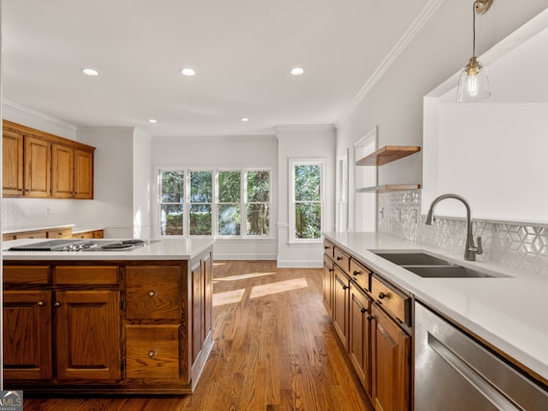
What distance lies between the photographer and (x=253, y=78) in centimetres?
352

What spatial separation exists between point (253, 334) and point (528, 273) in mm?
2213

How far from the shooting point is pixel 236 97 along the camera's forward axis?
4.18 m

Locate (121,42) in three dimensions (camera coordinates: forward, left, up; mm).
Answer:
(2707, 1365, 1458)

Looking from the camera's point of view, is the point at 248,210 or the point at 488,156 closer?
the point at 488,156

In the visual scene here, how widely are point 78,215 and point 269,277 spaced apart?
12.5ft

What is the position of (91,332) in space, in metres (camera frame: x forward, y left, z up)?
(1.88, 1.14, -0.79)

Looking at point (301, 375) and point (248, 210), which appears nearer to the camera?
point (301, 375)

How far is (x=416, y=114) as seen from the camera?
8.27ft

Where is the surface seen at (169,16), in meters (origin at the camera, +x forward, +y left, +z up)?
(2.33, 0.80, 1.45)

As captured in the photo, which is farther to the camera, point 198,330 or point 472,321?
point 198,330

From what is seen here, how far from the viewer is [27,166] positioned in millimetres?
4215

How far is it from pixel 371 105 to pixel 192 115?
2.85m

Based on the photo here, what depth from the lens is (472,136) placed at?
6.87ft

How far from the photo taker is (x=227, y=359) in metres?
2.44

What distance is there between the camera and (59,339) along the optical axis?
6.19 feet

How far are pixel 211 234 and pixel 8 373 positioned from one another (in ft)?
15.8

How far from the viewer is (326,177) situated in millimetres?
5785

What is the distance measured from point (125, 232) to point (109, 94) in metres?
2.78

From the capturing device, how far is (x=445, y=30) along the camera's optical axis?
209 cm

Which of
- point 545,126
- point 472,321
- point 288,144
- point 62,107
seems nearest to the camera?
point 472,321

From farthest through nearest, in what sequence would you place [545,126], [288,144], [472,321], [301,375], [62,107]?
[288,144], [62,107], [301,375], [545,126], [472,321]

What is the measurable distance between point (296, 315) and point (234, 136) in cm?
431
